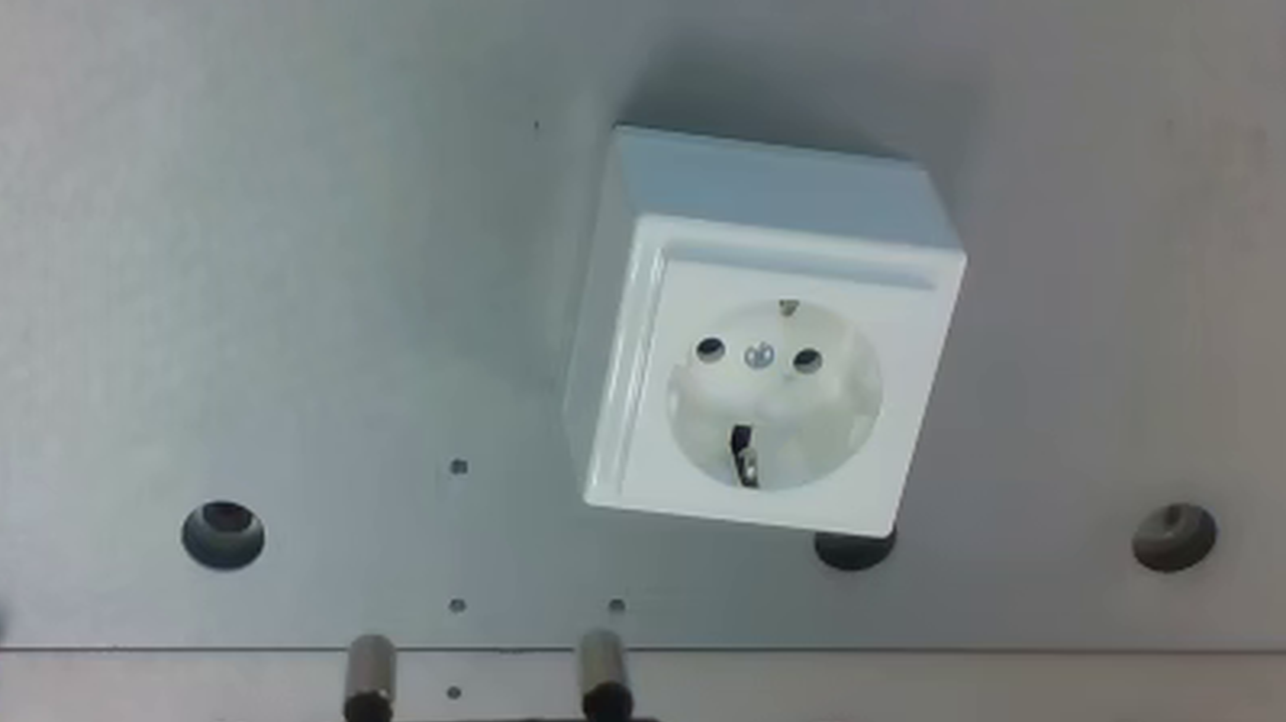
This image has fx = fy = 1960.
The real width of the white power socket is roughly 6.9 cm.
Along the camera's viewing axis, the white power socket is 37.8 cm out.
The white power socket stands 5.0 cm high.
